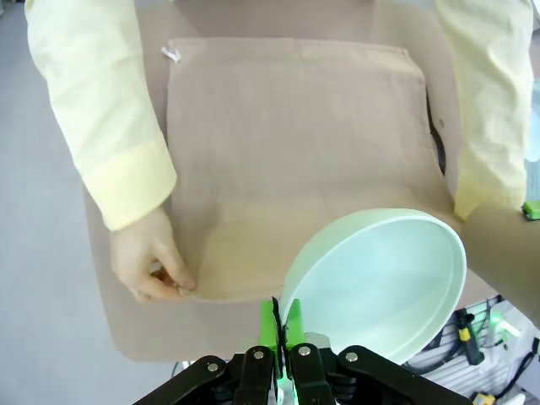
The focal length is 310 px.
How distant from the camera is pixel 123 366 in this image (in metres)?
1.20

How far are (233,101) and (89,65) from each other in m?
0.24

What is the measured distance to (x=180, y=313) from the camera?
17.68 inches

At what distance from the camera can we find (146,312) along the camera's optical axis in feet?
1.44

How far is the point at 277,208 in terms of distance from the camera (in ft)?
1.47

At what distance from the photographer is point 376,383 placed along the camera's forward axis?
82mm

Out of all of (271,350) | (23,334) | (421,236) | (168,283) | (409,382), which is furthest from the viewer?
(23,334)

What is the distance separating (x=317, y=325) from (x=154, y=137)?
220 mm

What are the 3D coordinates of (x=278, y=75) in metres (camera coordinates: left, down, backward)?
(-0.020, -0.206, -0.444)

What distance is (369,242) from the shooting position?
0.16 m

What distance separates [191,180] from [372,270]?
0.32 meters

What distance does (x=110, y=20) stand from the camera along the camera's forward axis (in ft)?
0.73

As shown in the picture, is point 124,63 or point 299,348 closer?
point 299,348

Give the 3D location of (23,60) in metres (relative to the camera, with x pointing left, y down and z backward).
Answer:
(1.178, -0.722, -1.021)

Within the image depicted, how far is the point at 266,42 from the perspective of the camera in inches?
17.24

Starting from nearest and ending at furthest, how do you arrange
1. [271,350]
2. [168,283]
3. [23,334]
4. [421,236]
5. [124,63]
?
1. [271,350]
2. [421,236]
3. [124,63]
4. [168,283]
5. [23,334]

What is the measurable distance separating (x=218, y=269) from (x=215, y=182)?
12.4 cm

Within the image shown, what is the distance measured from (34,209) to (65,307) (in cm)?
45.0

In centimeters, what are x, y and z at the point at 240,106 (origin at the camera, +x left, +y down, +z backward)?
(3.7, -15.1, -43.6)

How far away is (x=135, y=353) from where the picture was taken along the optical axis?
1.439 feet

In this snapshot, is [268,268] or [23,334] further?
[23,334]

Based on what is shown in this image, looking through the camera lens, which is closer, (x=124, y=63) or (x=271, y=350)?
(x=271, y=350)

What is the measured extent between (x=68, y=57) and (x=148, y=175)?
0.14 meters
